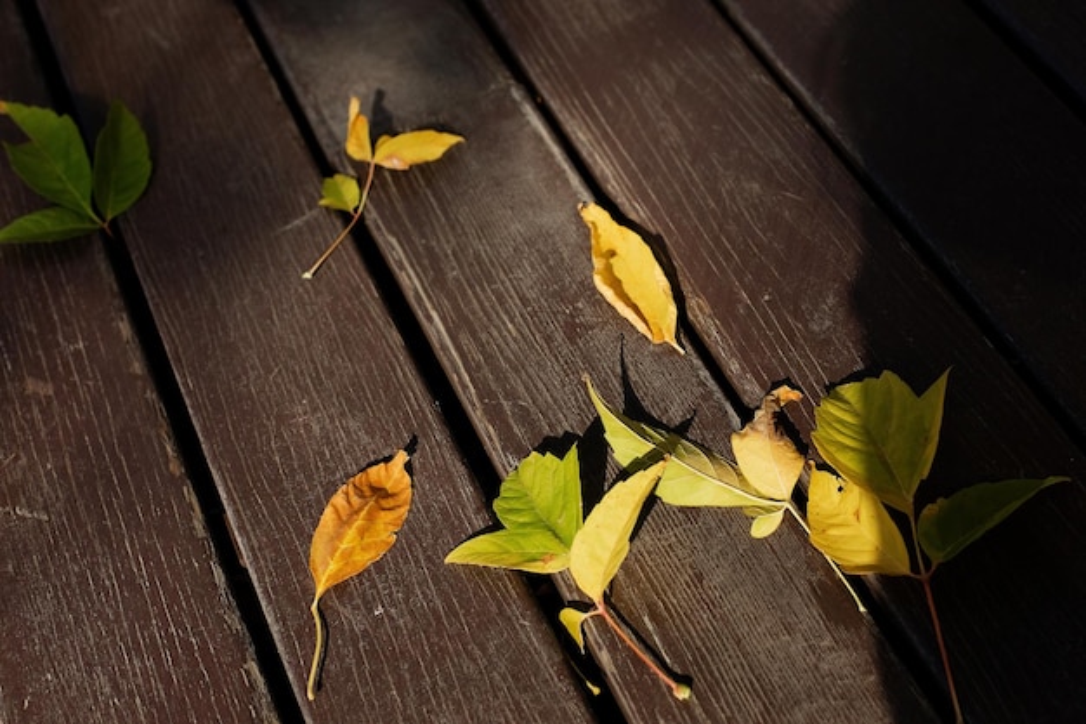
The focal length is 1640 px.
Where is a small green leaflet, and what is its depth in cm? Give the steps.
Location: (684, 466)
Edge pixels: (585, 384), (774, 511)
Span in the image = √((774 - 585)² + (511 - 384)²) = 228 px
True span ≈ 7.6 cm
Depth = focal length × true span / span in the image = 1640 × 7.6 / 228 = 54.7 cm
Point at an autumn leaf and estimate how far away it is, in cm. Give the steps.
Location: (356, 535)
Edge pixels: (307, 695), (401, 450)
Span in the image = √((401 - 307)² + (695 - 450)²) = 262 px
True span ≈ 8.9 cm
Depth = focal length × true span / span in the image = 1640 × 8.9 / 262 = 55.7 cm
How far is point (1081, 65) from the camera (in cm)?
61.9
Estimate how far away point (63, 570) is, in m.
0.565
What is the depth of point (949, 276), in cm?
58.6
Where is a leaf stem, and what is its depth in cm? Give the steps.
Location: (347, 228)
Edge pixels: (311, 278), (375, 164)
Span in the image = √((375 - 311)² + (278 - 164)²) = 131 px
True span ≈ 5.0 cm
Depth = focal length × true span / span in the image = 1640 × 5.0 / 131 = 62.6 cm
